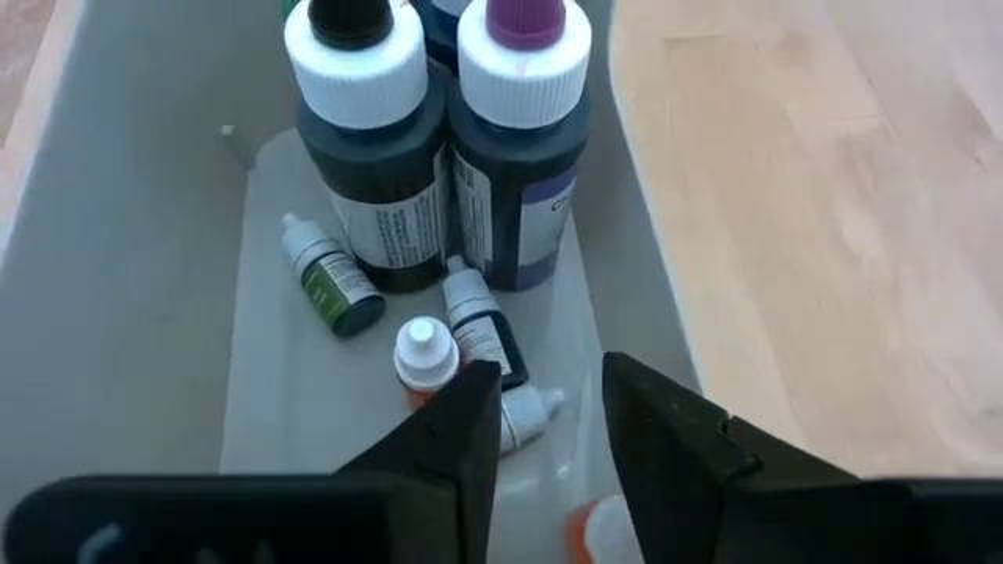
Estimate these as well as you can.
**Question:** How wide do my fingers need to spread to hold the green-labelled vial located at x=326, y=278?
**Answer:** roughly 1.8 centimetres

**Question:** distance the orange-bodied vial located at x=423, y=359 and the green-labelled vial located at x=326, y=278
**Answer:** roughly 5.5 centimetres

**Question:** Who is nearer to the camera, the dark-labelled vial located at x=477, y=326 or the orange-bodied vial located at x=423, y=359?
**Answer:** the orange-bodied vial

